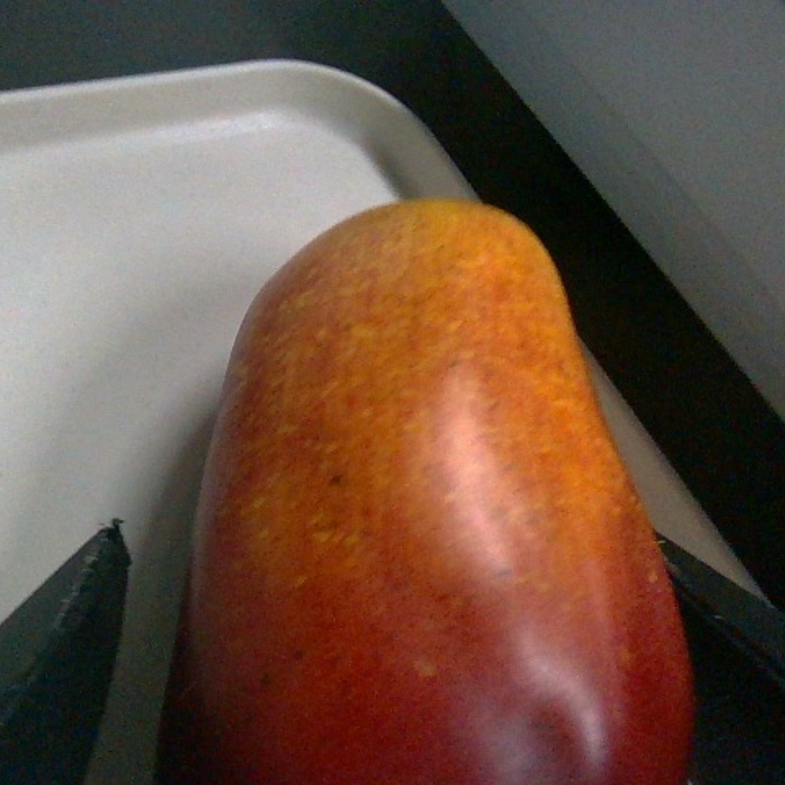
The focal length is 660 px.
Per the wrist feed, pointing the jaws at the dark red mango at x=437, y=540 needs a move up.
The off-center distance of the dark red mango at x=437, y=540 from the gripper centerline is 0.004 m to the right.
